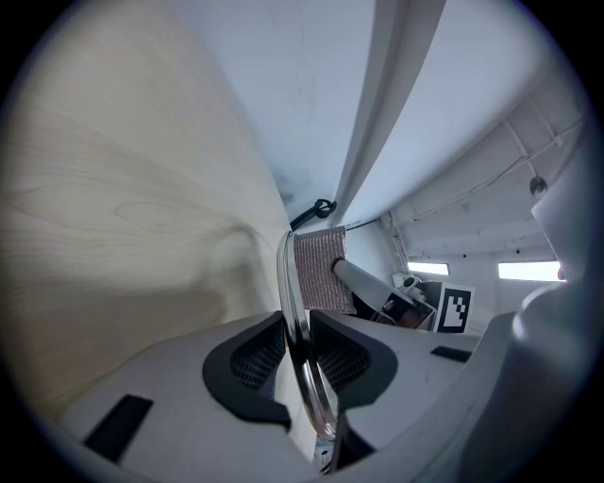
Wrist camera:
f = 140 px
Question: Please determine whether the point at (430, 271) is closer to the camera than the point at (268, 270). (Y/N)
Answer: N

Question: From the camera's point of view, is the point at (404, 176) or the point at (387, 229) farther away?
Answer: the point at (387, 229)

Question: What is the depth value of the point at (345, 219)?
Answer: 2.68 m

